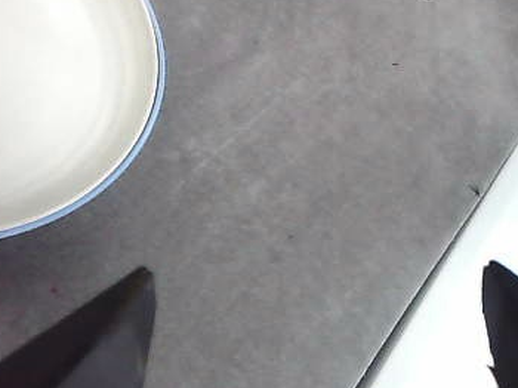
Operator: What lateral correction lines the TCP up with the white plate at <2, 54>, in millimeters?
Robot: left: 161 mm
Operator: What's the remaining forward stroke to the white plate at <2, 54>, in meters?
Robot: 0.22 m
